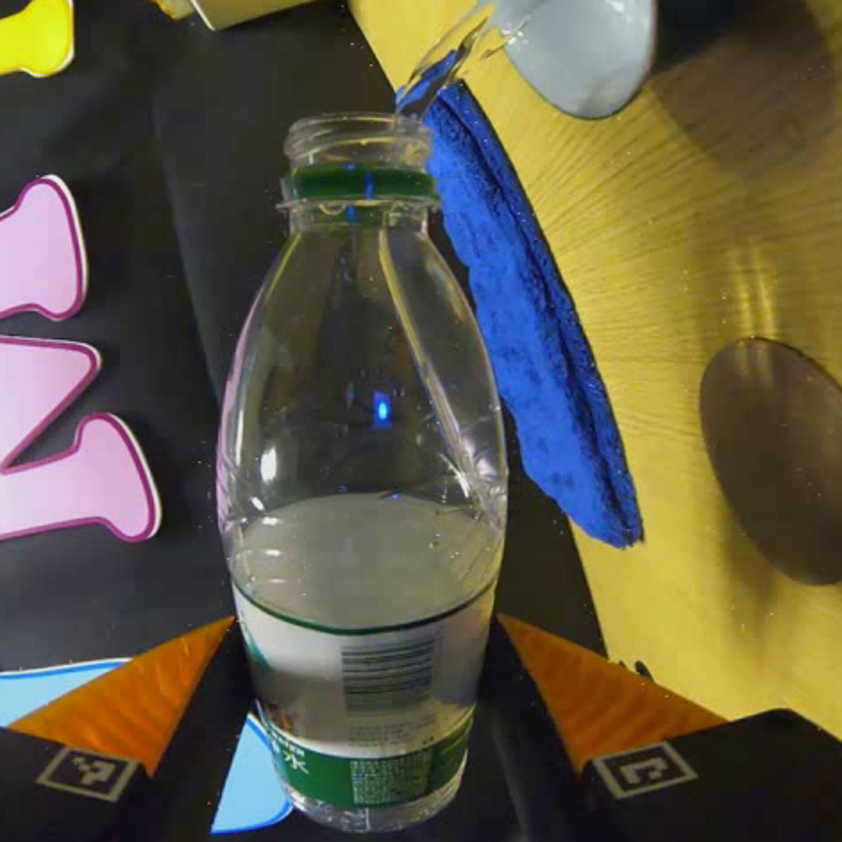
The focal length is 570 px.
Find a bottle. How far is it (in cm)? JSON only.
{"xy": [365, 462], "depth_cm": 9.6}
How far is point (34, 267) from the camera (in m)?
0.410
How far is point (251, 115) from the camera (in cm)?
45.0
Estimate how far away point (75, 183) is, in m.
0.427
